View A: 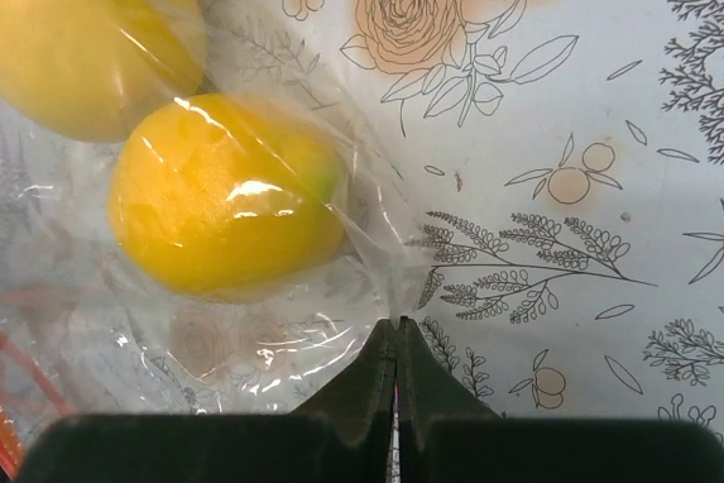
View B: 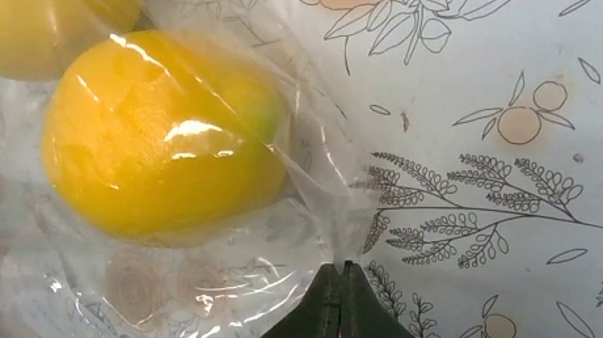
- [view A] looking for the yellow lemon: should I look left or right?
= left
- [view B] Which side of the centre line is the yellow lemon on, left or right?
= left
